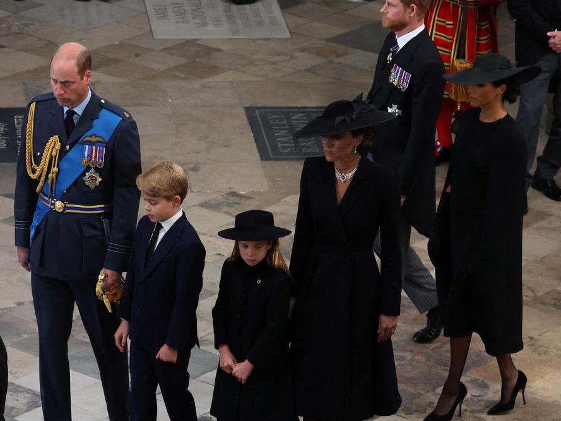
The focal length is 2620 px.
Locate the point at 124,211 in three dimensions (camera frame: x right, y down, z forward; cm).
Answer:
(-72, 1, 1213)

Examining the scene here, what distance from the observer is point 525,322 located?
51.8 feet

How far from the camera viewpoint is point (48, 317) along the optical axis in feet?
40.8

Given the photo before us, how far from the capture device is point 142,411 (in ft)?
38.9

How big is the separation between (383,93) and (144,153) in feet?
21.5

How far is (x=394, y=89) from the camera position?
46.3ft

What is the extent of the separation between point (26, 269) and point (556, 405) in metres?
3.03

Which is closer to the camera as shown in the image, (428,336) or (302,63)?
(428,336)

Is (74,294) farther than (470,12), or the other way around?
(470,12)

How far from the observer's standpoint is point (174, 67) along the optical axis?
24318 mm

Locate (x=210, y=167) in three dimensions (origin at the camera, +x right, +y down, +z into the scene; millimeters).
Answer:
(-543, -332, 20283)

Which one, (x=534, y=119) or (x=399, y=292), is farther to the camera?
(x=534, y=119)

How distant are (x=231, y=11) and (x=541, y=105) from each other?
8843 millimetres

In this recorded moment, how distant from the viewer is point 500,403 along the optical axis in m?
13.7

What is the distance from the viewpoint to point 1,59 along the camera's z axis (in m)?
24.3

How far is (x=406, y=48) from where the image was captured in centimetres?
1401

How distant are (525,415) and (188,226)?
2771mm

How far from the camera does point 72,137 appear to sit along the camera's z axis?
1217 cm

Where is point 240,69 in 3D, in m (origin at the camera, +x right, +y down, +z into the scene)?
(-0.37, -1.31, 24.41)

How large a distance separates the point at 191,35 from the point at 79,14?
1485 millimetres

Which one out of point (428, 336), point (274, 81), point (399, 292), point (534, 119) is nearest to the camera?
point (399, 292)

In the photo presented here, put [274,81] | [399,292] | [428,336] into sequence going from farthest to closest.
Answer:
[274,81] → [428,336] → [399,292]

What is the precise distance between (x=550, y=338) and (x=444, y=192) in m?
2.18
